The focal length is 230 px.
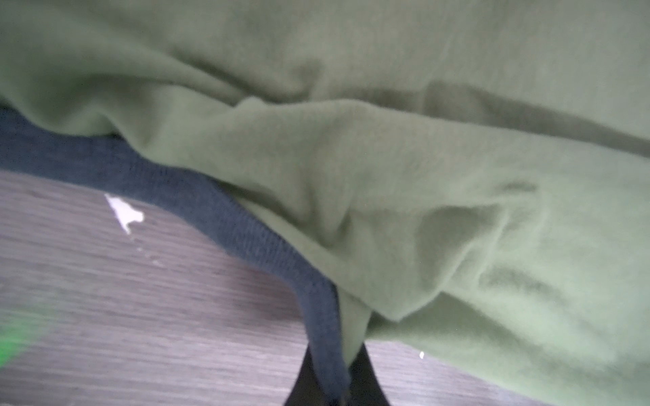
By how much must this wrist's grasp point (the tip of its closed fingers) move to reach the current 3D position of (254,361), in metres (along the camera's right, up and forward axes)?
(-0.032, -0.018, 0.008)

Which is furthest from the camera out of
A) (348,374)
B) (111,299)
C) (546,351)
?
(546,351)

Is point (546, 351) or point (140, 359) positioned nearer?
point (140, 359)

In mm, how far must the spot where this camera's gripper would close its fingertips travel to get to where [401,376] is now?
59

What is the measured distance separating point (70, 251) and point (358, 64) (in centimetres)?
11.2

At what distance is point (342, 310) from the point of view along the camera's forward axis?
8.4cm

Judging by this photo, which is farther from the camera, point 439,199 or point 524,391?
point 524,391

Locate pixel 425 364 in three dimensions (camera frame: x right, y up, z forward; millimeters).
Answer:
(50, -81, 117)

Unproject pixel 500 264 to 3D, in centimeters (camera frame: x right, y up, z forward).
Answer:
(7.0, -2.6, 9.3)

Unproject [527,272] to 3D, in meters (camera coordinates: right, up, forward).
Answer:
(0.084, -0.030, 0.096)

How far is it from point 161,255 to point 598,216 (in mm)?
166

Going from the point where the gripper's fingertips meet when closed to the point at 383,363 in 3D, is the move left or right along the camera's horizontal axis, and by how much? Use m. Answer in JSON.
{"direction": "right", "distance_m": 0.028}

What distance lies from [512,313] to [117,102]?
0.531ft

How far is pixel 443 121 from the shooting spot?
0.236ft

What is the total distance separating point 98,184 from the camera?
68mm

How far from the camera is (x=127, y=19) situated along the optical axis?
6.0cm

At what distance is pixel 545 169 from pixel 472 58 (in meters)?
0.044

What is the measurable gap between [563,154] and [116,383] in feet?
0.634

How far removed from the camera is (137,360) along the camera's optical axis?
9.4cm

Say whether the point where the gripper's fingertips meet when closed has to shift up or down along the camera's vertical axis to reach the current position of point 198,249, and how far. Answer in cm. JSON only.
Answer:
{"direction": "up", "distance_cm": 3.3}

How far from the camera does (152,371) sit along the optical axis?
0.096m

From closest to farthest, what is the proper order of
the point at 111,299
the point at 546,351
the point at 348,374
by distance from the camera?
1. the point at 348,374
2. the point at 111,299
3. the point at 546,351

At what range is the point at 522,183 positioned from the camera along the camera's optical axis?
80 millimetres

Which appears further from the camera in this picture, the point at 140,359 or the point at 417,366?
the point at 417,366

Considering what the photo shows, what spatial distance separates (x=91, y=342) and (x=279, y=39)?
126 millimetres

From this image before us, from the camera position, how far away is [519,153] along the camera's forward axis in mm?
76

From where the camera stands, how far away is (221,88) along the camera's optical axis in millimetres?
67
